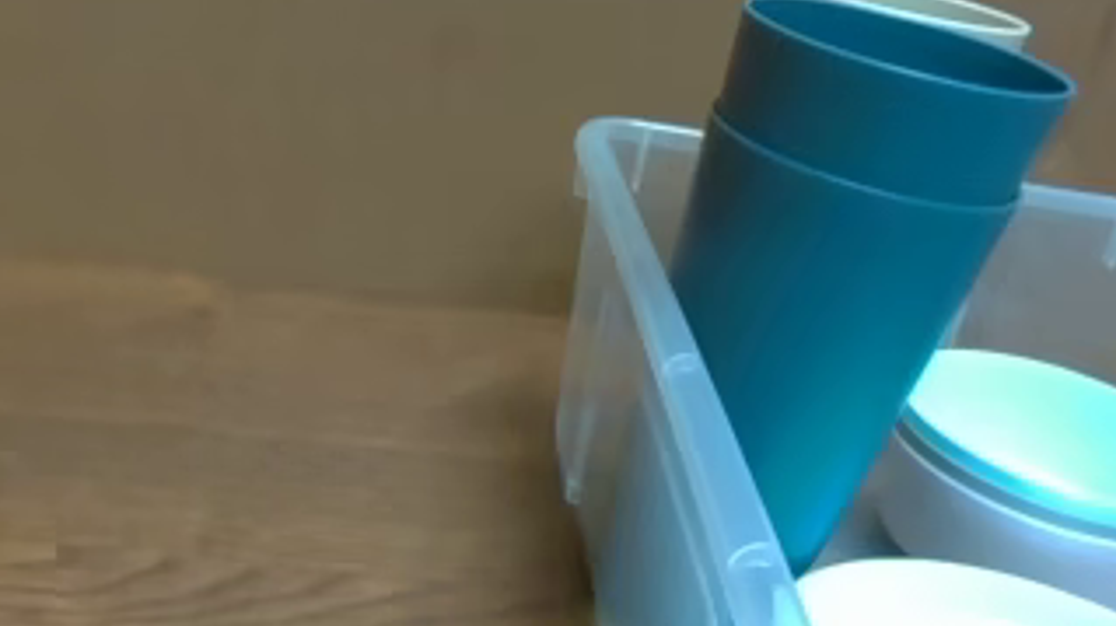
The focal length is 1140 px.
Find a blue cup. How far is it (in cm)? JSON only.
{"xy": [918, 110], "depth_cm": 28.2}
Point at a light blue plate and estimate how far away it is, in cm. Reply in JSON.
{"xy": [1096, 459], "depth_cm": 41.5}
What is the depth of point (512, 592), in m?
0.404
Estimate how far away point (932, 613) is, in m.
0.370
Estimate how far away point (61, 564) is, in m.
0.382
